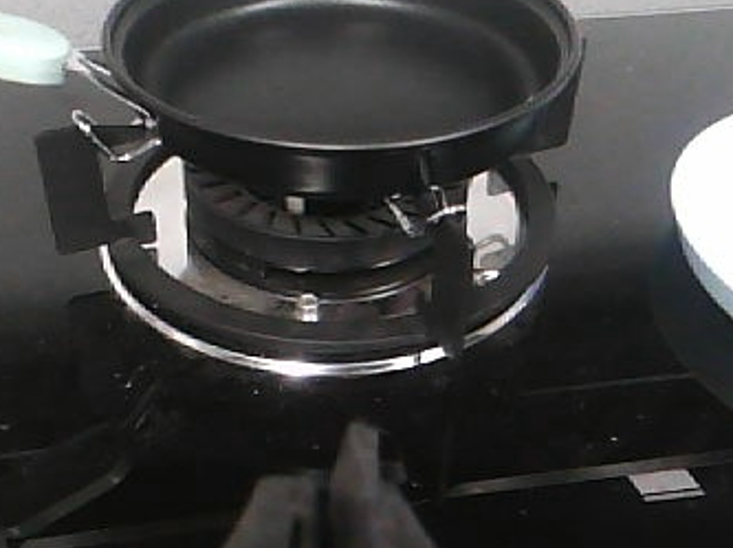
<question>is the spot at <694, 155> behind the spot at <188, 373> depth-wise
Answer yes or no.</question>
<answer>yes</answer>
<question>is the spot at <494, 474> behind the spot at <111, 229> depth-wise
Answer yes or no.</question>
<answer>no</answer>
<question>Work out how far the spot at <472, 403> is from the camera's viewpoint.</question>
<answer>It's about 35.9 cm away.</answer>
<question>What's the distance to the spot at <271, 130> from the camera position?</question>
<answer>About 38.2 cm from the camera.</answer>
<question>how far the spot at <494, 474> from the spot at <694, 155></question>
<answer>I'd say 17.5 cm.</answer>
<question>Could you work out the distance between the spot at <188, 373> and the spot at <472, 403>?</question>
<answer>Estimated: 9.6 cm.</answer>
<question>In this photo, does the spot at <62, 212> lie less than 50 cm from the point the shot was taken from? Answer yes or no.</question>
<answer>yes</answer>
